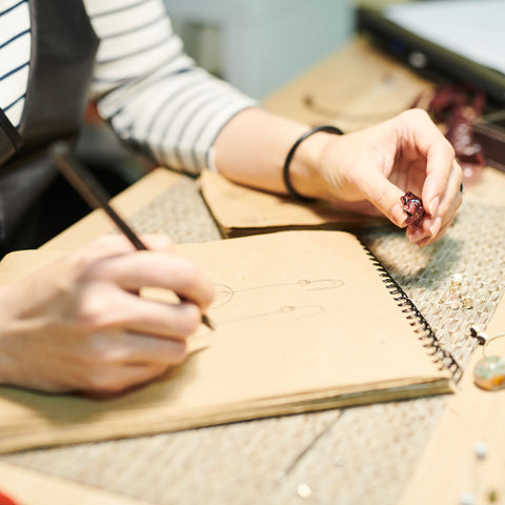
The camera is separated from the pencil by 60.4 cm.
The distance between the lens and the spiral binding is 70.8 cm.
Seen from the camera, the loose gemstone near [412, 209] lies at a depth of 75.3 cm.
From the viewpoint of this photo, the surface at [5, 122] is 81.3 cm away.
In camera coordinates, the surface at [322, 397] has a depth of 64.5 cm.
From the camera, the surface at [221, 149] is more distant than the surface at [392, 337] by 25.9 cm.
